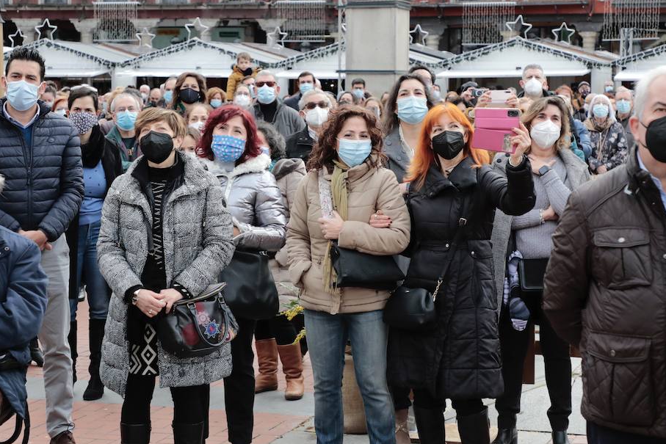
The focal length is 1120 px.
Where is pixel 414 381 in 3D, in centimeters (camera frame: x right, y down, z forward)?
(38, 74, 523)

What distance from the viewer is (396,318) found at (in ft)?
17.0

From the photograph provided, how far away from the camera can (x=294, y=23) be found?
1593 inches

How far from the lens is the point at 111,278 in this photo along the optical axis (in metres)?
5.22

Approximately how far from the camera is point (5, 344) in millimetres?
4673

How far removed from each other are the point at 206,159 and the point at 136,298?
1.40 meters

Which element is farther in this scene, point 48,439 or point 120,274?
point 48,439

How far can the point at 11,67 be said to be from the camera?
20.8 feet

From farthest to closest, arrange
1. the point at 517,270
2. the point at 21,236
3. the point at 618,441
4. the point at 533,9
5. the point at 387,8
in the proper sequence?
the point at 533,9, the point at 387,8, the point at 517,270, the point at 21,236, the point at 618,441

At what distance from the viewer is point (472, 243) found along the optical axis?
5267 millimetres

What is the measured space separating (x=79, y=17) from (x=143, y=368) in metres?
39.6

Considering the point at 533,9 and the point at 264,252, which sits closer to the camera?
the point at 264,252

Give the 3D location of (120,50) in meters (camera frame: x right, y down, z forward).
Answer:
(-5.74, -4.65, 30.38)

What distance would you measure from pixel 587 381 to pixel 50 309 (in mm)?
3557

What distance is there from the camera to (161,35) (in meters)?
42.7

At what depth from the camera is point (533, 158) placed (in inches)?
241

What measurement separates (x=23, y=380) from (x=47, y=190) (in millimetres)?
1660

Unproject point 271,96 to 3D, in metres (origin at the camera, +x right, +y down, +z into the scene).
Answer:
(-0.58, -1.17, 10.47)

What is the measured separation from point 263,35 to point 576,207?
39.1 metres

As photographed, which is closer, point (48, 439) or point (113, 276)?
point (113, 276)

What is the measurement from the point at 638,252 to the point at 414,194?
196cm

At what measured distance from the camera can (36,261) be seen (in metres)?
4.91

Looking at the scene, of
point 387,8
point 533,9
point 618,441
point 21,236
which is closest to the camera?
point 618,441
